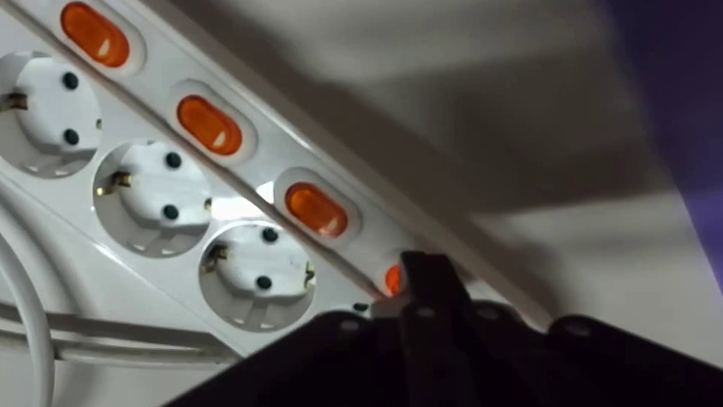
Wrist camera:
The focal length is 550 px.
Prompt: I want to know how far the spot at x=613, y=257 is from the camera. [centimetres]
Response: 21.4 cm

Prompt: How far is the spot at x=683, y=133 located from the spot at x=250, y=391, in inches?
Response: 7.0 in

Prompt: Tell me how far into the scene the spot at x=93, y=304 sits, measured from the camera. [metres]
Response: 0.229 m

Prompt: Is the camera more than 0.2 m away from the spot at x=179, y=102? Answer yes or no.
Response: No

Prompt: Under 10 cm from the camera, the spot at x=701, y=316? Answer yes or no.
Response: No

